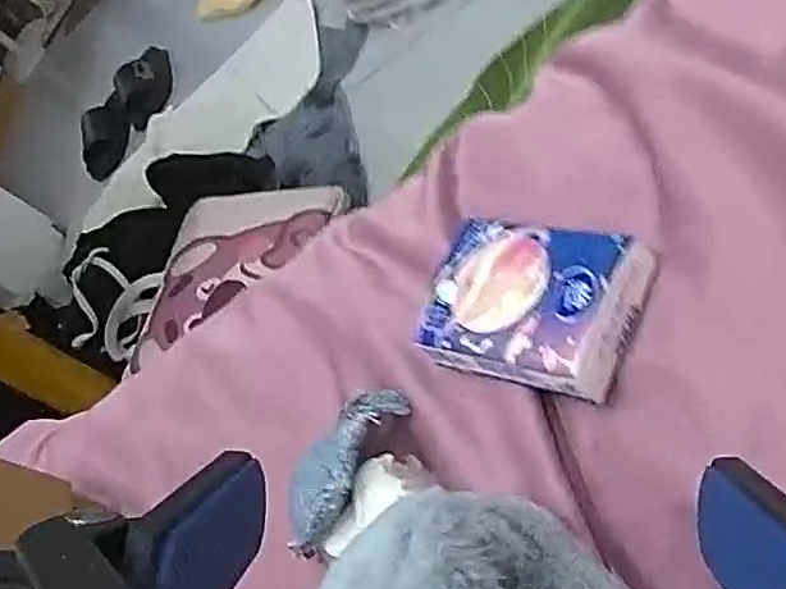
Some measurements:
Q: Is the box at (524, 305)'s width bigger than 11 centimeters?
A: No
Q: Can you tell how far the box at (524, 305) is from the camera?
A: 28.3 centimeters
